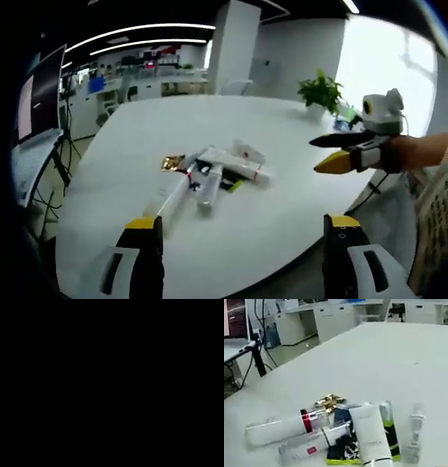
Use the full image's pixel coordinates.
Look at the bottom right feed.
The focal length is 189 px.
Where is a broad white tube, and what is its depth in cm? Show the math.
Location: (373, 448)
Opposite edges: (359, 450), (388, 443)
Size in pixels = sqrt((388 - 359)**2 + (450 - 443)**2) = 30 px
Actual size ~ 4.4 cm
Distance = focal length * actual size / size in pixels = 189 * 4.4 / 30 = 27.7 cm
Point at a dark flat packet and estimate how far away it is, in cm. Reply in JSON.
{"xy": [339, 454], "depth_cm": 29.3}
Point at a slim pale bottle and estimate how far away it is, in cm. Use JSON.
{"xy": [413, 436], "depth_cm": 26.2}
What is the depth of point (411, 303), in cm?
201.9
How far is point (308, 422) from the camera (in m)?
0.349
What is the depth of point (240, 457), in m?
0.320
